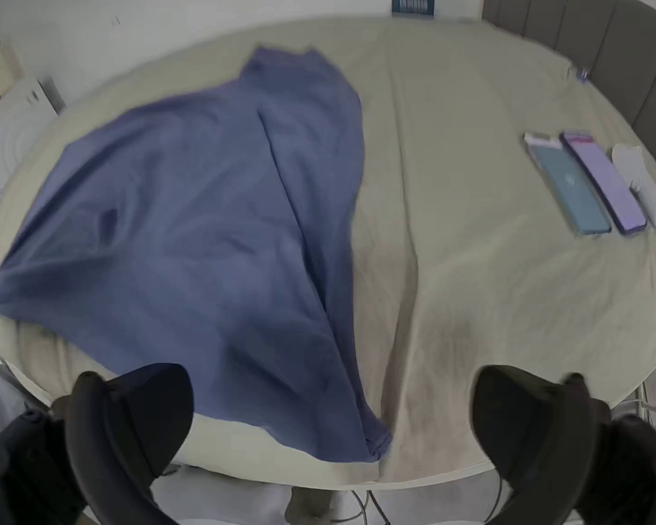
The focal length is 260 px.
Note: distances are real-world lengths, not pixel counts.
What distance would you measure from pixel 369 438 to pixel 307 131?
10.56 inches

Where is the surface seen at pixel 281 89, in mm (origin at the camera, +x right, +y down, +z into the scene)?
(-64, -227, 288)

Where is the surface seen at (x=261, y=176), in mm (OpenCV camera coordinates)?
(-61, -77, 220)

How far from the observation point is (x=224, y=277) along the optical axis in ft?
0.584

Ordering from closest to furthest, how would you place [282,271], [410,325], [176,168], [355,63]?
[410,325] < [282,271] < [176,168] < [355,63]

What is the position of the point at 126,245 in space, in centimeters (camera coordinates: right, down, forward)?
(-19.2, -1.3, 19.7)

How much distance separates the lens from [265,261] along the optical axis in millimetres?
181

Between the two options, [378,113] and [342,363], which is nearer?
[342,363]

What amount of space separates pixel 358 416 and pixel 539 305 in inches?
5.75

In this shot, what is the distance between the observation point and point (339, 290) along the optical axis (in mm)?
166

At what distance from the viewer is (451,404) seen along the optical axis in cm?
12.6

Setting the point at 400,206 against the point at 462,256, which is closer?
the point at 462,256

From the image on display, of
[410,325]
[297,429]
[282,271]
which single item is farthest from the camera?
[282,271]

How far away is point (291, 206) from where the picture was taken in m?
0.204

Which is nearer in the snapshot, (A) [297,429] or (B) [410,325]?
(A) [297,429]

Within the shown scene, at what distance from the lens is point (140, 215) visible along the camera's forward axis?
0.686 feet

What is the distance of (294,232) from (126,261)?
6.35 inches

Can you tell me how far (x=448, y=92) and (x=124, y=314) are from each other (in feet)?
1.422

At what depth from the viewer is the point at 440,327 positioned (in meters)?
0.148

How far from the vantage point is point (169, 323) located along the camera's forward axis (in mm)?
164

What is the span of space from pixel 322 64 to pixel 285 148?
22.7 centimetres

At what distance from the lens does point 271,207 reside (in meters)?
0.203

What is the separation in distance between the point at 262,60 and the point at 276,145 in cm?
20.9
